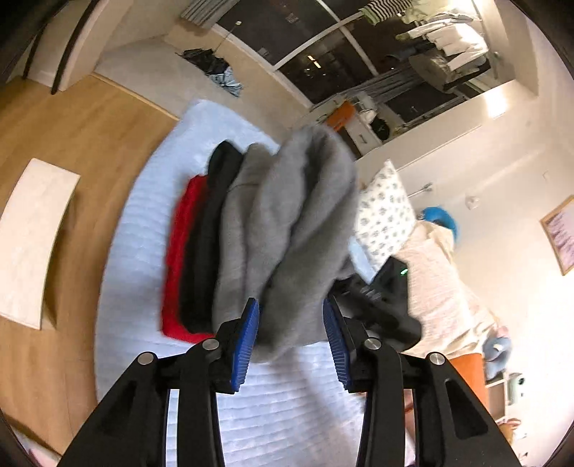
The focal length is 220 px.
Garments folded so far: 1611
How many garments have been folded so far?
1611 garments
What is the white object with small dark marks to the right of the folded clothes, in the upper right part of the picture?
It is a patterned pillow.
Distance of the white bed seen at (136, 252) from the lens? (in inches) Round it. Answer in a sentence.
The camera is 9 in from the white bed seen at (136, 252).
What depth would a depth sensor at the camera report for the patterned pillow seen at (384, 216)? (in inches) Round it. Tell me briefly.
About 38 in from the camera.
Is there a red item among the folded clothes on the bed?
Yes, there is
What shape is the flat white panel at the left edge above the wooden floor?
Rectangular
